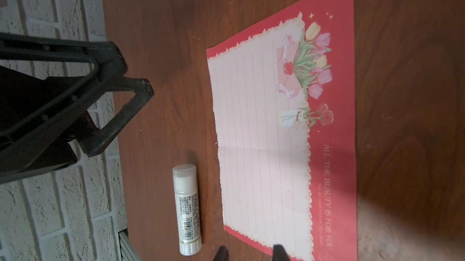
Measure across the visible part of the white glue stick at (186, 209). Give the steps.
Real size ≈ 2.5 cm
Endpoints: (176, 210), (198, 209)
Size in pixels = √((198 − 176)² + (210 − 209)²) = 22 px
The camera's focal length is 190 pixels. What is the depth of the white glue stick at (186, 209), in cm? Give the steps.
Distance from the camera = focal length × real size / size in pixels = 190 × 2.5 / 22 = 21.6 cm
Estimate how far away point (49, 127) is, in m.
0.10
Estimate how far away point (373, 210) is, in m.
0.11
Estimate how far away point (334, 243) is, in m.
0.12
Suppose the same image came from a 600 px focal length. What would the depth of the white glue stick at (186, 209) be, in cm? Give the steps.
Distance from the camera = focal length × real size / size in pixels = 600 × 2.5 / 22 = 68.2 cm
